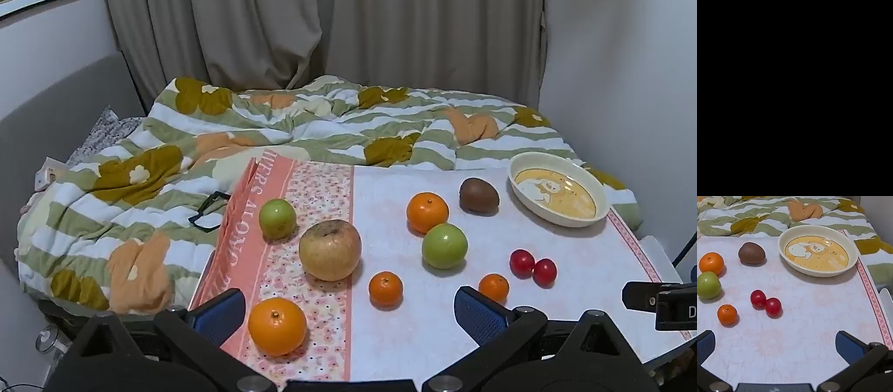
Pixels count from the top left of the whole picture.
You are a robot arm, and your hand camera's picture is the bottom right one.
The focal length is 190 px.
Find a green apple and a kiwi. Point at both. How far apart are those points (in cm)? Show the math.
Green apple: pixel (708, 285), depth ≈ 35.0 cm
Kiwi: pixel (751, 253), depth ≈ 43.1 cm
Gap across the image ≈ 10.6 cm
Depth gap = 43.1 - 35.0 = 8.1 cm
Distance = sqrt(gap across the image^2 + depth gap^2) = sqrt(10.6^2 + 8.1^2) = 13.3 cm
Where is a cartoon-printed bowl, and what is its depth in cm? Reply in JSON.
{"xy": [852, 258], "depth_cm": 43.5}
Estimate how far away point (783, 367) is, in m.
0.283
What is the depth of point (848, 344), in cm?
10.8
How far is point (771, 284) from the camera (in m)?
0.406
